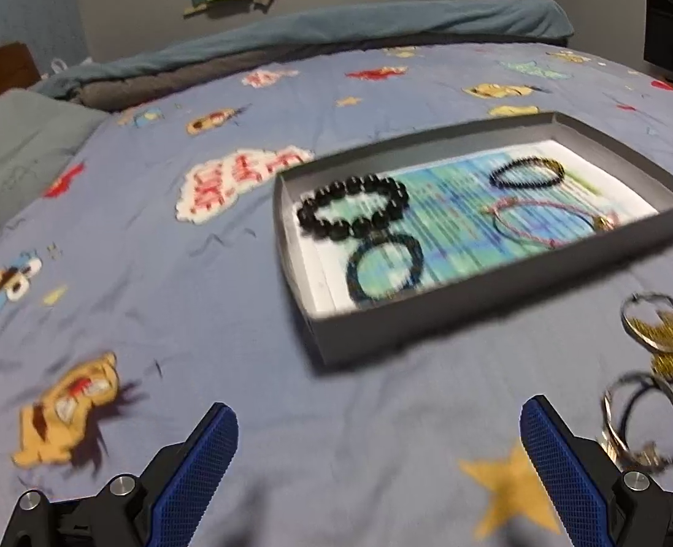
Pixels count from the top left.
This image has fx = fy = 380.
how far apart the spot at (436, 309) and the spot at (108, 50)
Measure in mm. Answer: 2523 millimetres.
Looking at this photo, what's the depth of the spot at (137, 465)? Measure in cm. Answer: 14.7 centimetres.
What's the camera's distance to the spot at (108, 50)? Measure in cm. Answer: 169.4 centimetres.
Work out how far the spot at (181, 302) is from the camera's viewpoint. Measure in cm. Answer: 25.1 centimetres.
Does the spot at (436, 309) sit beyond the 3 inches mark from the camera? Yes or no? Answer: Yes.
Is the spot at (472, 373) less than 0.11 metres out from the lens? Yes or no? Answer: No.
